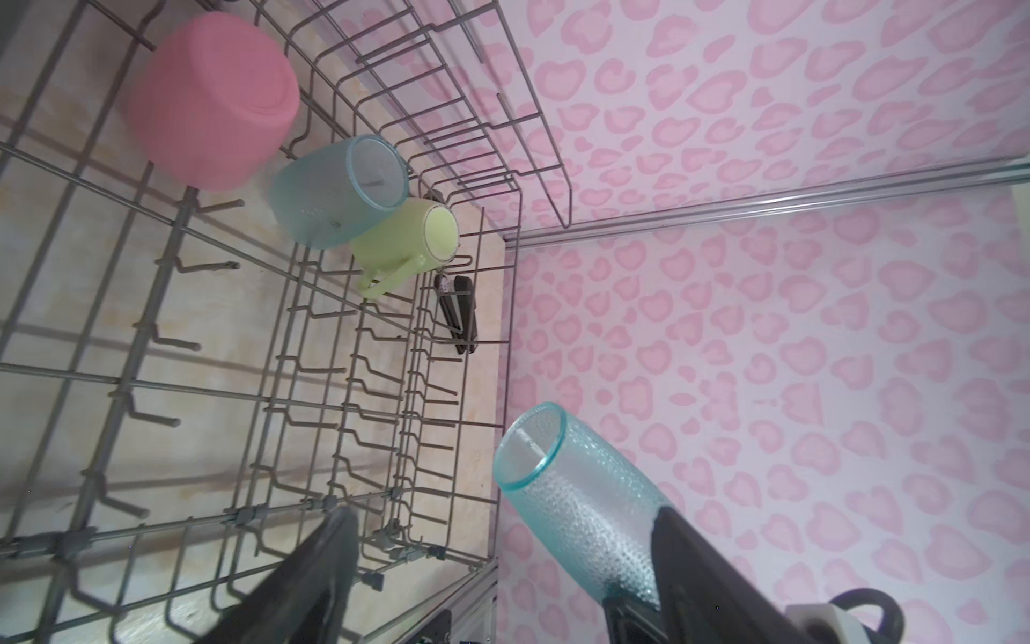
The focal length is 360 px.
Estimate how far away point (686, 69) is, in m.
0.499
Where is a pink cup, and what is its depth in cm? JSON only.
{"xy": [212, 103], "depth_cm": 20.9}
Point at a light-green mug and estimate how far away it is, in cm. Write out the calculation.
Location: (409, 244)
Edges: (359, 264), (454, 217)
Size in pixels = √((454 − 359)² + (264 − 217)²) = 106 px
True size ≈ 11.8 cm
Depth = focal length × true size / size in pixels = 360 × 11.8 / 106 = 40.1 cm
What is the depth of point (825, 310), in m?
0.694
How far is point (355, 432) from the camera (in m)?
0.439
